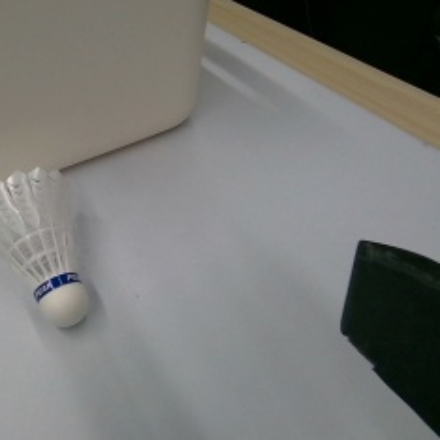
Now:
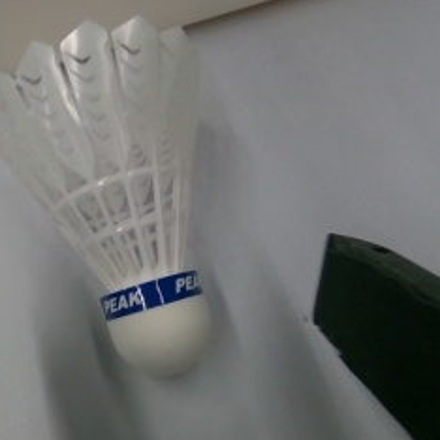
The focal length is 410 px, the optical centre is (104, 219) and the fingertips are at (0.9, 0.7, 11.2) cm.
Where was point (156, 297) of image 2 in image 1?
[58, 282]
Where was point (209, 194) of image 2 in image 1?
[87, 246]
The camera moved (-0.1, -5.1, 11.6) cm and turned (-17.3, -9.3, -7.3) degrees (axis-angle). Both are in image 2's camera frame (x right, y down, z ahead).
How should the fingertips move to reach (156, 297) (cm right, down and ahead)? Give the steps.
In image 1: (58, 282)
Lens distortion: small
Corrected for the turn = (58, 282) rotated by (17.3, 9.3, 7.3) degrees = (125, 155)
Shift in y = 155 - 297 = -142 px
Pixels from centre = 155 - 219 = -64 px
Depth = (focal length · move down - pixels from centre · move ahead) / shift = (410 · (-5.1) - (-64) · 11.6) / (-142) = (-2091 - (-742.4)) / (-142) = -1348.6 / (-142) = 9.5 cm
Right of the camera = (x - centre x) · depth / focal length = (156 - 104) · 9.5 / 410 = 1.2 cm
Down from the camera = (y - centre y) · depth / focal length = (297 - 219) · 9.5 / 410 = 1.8 cm
From the fingertips = (right, down, depth) - fingertips = (1.2, 1.8, 9.5) - (0.9, 0.7, 11.2) = (0.3, 1.1, -1.7) cm
Would the fingertips close on that exact spot? yes
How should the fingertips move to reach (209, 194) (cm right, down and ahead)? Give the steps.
In image 1: (87, 246)
Lens distortion: small
Corrected for the turn = (87, 246) rotated by (17.3, 9.3, 7.3) degrees = (159, 122)
Shift in y = 122 - 194 = -72 px
Pixels from centre = 122 - 219 = -97 px
Depth = (focal length · move down - pixels from centre · move ahead) / shift = (410 · (-5.1) - (-97) · 11.6) / (-72) = (-2091 - (-1125.2)) / (-72) = -965.8 / (-72) = 13.4 cm
Right of the camera = (x - centre x) · depth / focal length = (209 - 104) · 13.4 / 410 = 3.4 cm
Down from the camera = (y - centre y) · depth / focal length = (194 - 219) · 13.4 / 410 = -0.8 cm
From the fingertips = (right, down, depth) - fingertips = (3.4, -0.8, 13.4) - (0.9, 0.7, 11.2) = (2.5, -1.5, 2.2) cm
Would the fingertips close on that exact spot? no
